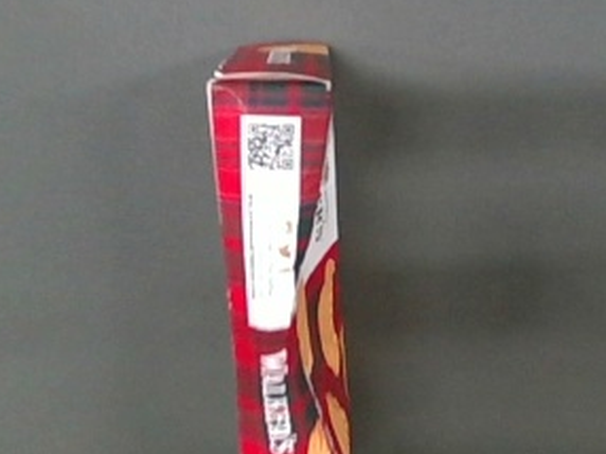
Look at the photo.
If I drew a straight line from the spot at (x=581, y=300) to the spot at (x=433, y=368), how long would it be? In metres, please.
Straight line: 0.079 metres.

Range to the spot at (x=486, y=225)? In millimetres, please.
Roughly 381 millimetres from the viewpoint.

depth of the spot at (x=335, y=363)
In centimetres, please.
The spot at (x=335, y=363) sits about 37.2 centimetres away.

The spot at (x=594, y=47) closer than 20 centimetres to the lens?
No

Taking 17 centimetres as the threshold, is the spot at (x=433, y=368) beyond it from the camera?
Yes

